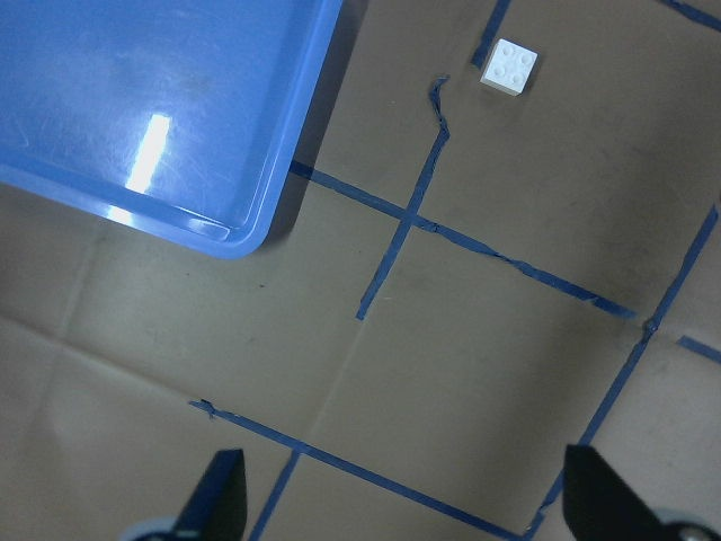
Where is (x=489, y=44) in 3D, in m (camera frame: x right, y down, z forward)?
(0.103, -0.183, 0.425)

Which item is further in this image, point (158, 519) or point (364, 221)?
point (158, 519)

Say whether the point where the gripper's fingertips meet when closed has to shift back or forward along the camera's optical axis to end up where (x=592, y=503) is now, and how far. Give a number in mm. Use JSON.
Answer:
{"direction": "back", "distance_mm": 33}

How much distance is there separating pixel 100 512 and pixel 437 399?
353 mm

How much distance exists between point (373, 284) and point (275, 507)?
0.242 metres

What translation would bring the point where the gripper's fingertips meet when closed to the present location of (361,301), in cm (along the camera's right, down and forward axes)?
(-1.3, -3.0, 30.8)

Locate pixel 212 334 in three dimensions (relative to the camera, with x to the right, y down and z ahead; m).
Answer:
(-0.138, 0.058, 0.480)

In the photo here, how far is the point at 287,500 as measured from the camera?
0.508 metres

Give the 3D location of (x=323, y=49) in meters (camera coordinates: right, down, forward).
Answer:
(-0.030, -0.169, 0.400)

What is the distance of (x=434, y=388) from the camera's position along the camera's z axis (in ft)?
1.577

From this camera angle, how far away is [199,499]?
0.387 ft

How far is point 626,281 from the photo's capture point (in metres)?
0.456

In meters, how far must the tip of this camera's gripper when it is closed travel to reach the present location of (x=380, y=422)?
0.339

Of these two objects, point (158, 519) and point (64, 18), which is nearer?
point (64, 18)

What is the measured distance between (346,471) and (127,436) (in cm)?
21.2

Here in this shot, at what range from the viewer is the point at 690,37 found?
1.372 feet

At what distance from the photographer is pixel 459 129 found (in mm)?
438

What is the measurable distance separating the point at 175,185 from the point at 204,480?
373mm

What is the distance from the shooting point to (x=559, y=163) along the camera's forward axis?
44.0 centimetres

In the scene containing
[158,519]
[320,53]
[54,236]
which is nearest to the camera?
[320,53]

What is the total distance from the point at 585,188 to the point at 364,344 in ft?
0.765

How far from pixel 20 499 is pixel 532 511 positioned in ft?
1.653

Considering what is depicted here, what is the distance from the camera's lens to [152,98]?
443 mm

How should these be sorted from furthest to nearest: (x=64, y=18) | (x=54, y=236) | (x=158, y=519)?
(x=158, y=519)
(x=54, y=236)
(x=64, y=18)

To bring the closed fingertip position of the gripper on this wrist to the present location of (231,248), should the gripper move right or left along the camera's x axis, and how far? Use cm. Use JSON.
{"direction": "left", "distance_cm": 12.0}

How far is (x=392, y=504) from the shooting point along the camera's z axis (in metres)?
0.504
